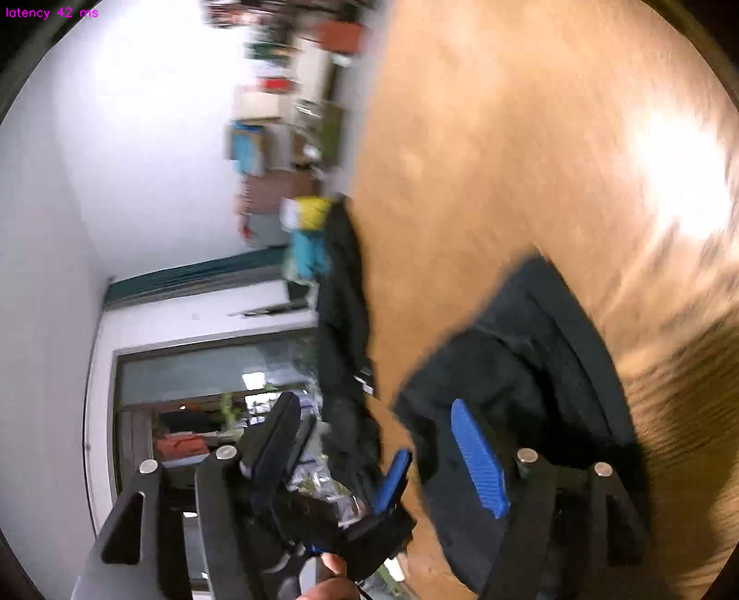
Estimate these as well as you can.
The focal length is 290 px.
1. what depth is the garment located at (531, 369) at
Roughly 142 millimeters.
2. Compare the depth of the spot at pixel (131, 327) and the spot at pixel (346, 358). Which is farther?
The spot at pixel (131, 327).
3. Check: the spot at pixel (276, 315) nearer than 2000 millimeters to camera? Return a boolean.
False
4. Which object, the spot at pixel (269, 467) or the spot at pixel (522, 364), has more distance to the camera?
The spot at pixel (522, 364).
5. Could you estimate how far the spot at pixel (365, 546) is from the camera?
Roughly 168 millimeters.
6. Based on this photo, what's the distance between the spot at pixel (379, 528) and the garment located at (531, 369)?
Roughly 160 millimeters.
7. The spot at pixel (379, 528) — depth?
Roughly 174 millimeters.
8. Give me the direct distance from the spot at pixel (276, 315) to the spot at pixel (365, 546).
Roughly 2673 millimeters.
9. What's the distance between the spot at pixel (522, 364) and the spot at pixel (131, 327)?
Roughly 3355 millimeters.
